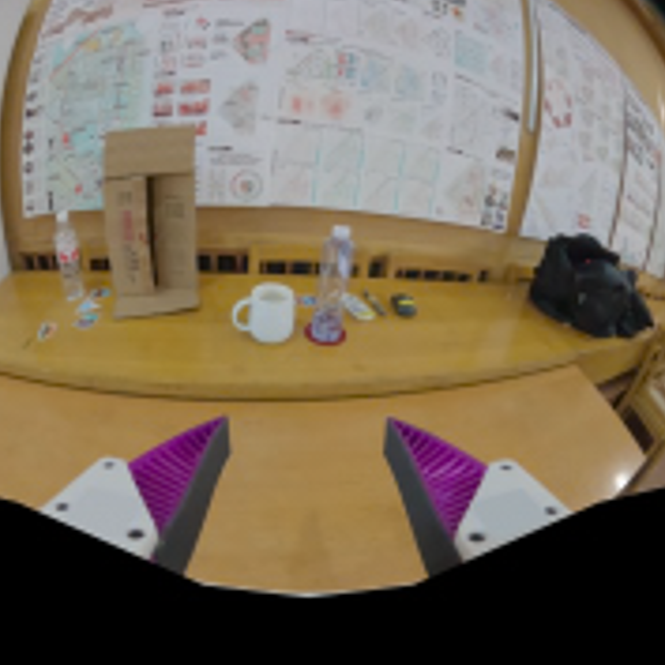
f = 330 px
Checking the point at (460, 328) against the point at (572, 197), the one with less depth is the point at (460, 328).
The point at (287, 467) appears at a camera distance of 18.7 in.
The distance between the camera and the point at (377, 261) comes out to 39.8 in.
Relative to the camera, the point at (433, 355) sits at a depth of 27.5 in.
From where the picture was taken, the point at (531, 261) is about 45.8 in away.
